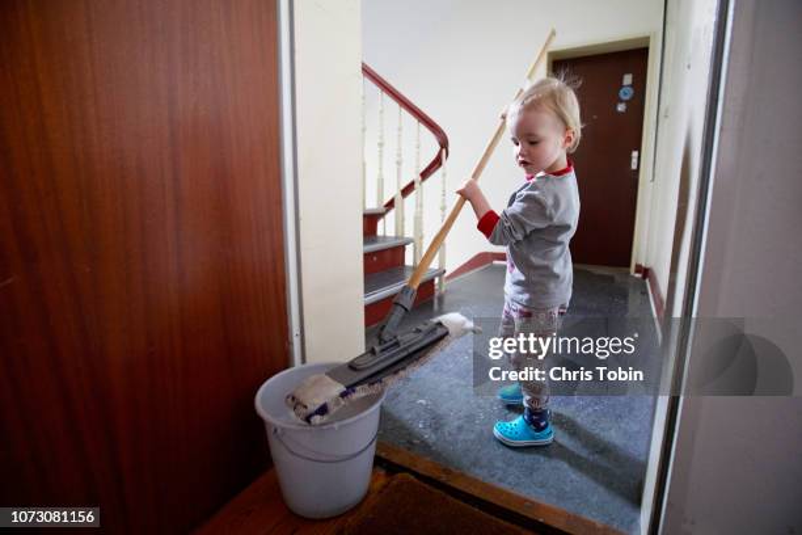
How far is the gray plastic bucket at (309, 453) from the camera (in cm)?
77.2
